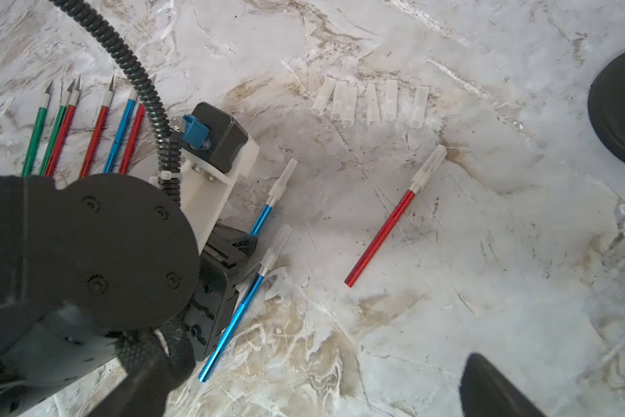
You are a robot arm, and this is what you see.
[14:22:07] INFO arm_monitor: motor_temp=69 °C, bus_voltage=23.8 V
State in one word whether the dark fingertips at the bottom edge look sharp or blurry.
Blurry
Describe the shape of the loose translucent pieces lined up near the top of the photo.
Small, narrow tubes
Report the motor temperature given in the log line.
69 °C
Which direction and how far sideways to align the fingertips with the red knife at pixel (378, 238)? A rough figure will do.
Should be 5 cm right.
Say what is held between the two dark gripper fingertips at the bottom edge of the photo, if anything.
Nothing
